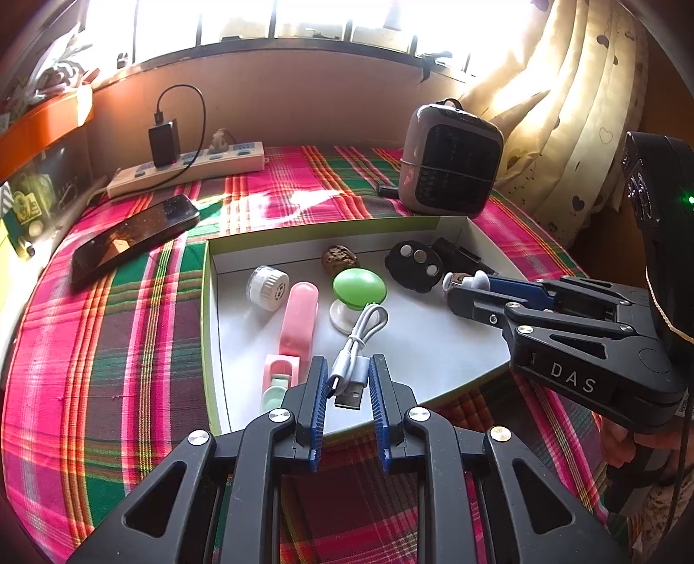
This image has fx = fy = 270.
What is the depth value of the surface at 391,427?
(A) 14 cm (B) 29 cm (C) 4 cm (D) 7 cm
(D)
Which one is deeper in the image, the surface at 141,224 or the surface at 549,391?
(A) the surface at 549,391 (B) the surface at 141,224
(B)
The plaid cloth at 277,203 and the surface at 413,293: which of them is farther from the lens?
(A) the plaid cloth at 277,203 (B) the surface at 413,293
(A)
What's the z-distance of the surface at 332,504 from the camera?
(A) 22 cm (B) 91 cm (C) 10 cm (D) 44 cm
(C)
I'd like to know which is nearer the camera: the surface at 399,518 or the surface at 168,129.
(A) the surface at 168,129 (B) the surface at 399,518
(B)
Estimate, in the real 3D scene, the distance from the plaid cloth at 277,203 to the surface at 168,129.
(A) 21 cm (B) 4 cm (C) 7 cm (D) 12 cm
(A)
